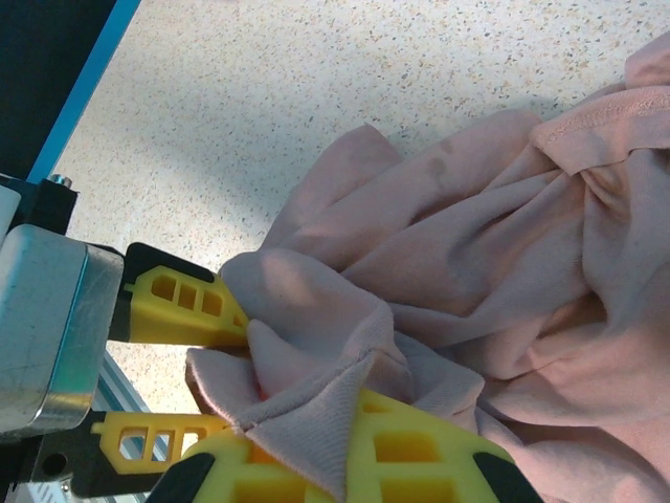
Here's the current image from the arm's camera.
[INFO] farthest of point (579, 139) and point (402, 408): point (579, 139)
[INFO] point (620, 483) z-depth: 17 cm
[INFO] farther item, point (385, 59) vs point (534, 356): point (385, 59)
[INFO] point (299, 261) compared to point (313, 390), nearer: point (313, 390)
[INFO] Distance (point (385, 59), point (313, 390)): 31 cm
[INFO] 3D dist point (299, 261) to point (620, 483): 17 cm
